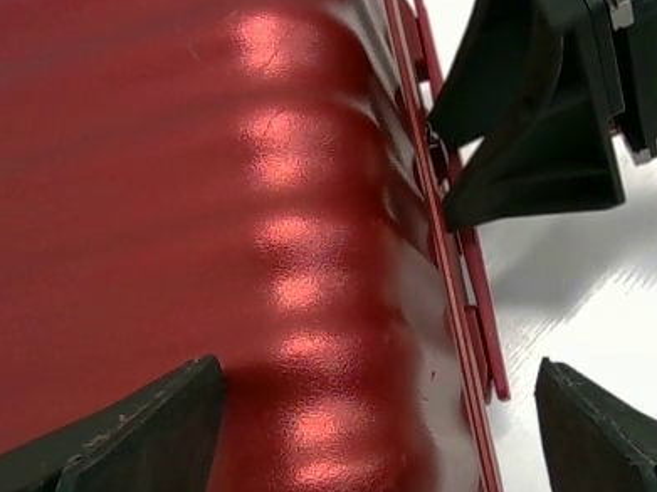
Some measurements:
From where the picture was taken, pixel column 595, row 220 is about 374 millimetres away.
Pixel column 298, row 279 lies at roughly 167 millimetres from the camera.
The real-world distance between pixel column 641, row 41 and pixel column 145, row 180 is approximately 156 millimetres.
